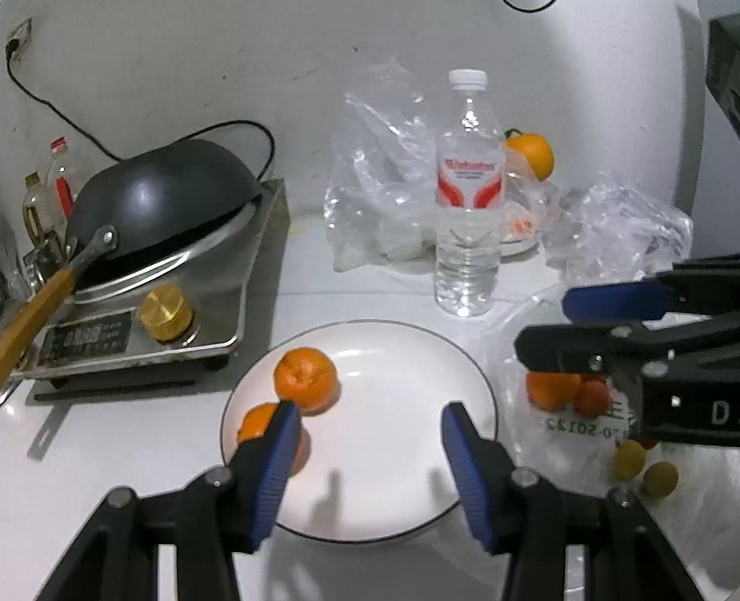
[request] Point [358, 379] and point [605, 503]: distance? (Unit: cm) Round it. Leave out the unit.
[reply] 21
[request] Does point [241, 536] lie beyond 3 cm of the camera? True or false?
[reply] true
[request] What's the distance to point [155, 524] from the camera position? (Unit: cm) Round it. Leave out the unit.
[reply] 6
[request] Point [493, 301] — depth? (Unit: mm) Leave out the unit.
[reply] 348
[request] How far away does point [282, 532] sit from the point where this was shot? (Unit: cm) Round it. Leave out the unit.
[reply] 17
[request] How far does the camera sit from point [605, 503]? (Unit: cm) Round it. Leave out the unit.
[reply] 6
